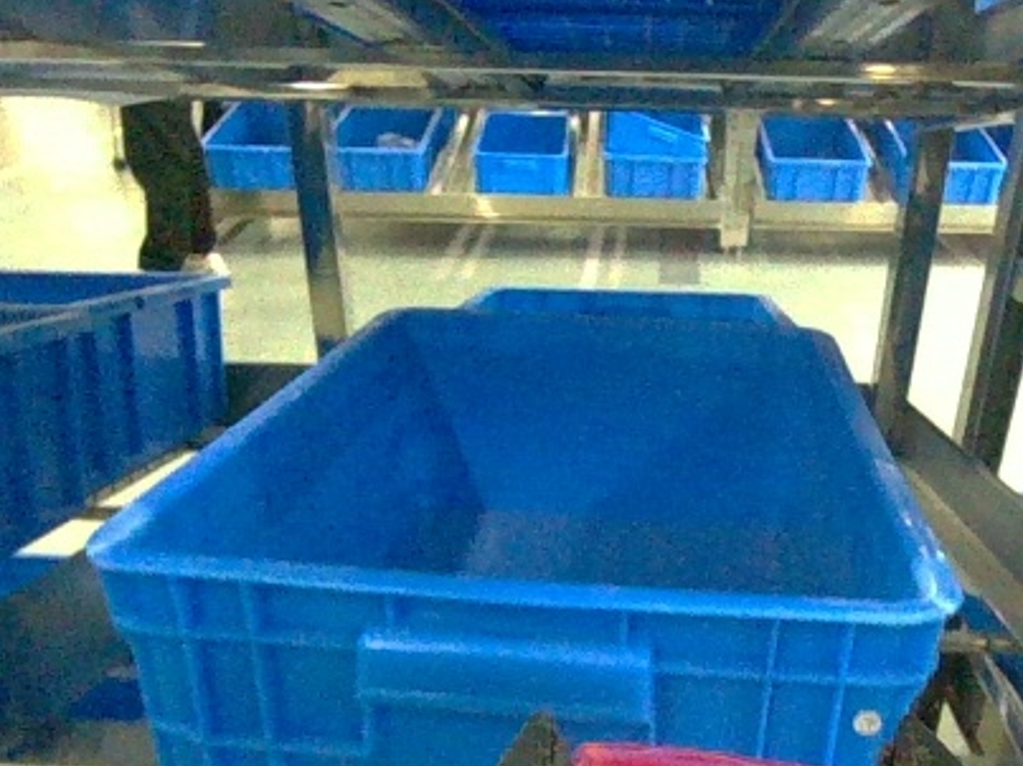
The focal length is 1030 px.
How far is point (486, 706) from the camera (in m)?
0.355
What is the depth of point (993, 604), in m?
0.783
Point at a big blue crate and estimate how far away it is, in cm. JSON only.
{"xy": [651, 549], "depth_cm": 75.4}
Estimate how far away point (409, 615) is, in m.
0.351
